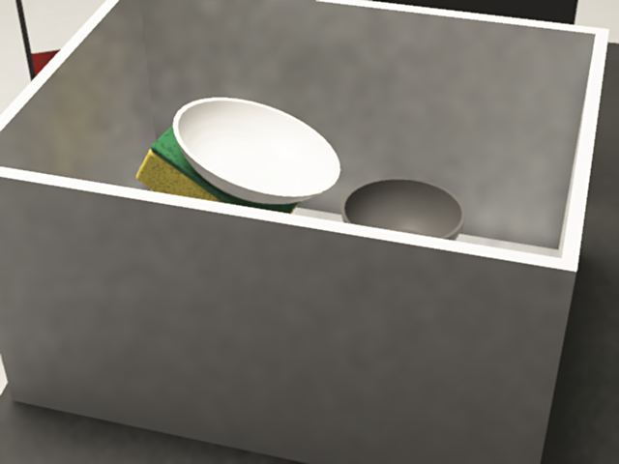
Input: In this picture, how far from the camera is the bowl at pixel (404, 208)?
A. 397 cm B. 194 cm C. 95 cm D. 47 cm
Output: C. 95 cm
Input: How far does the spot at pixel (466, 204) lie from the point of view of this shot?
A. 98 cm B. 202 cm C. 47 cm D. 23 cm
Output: A. 98 cm
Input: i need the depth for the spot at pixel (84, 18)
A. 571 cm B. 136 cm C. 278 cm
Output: C. 278 cm
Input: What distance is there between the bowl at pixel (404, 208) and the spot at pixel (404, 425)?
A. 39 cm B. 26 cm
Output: B. 26 cm
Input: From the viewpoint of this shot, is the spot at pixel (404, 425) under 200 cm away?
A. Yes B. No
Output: A. Yes
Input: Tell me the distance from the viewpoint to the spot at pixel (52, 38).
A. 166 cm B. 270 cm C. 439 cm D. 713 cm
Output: B. 270 cm
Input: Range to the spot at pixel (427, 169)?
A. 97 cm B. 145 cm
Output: A. 97 cm
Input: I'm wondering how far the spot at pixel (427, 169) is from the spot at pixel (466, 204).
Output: 5 cm
